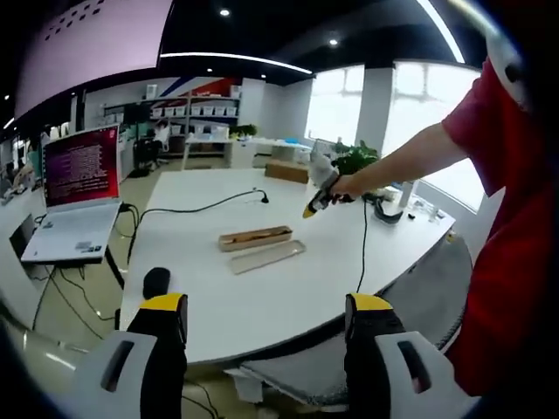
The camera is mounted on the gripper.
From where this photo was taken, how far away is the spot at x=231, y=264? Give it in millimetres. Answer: 464 mm
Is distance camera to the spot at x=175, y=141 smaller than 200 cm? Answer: nope
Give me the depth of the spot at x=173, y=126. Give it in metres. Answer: 4.631 m
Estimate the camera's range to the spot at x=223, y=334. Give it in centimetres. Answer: 28.6 cm
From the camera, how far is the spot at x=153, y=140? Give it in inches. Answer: 143.9 in
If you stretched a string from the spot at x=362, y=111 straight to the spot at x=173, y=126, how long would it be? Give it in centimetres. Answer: 510.9 cm
